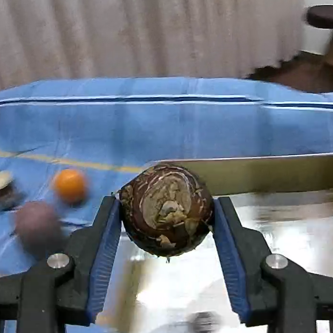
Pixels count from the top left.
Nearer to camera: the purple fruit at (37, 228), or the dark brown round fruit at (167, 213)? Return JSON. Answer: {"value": "dark brown round fruit"}
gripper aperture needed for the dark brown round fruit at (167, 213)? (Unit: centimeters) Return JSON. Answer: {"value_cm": 3.6}
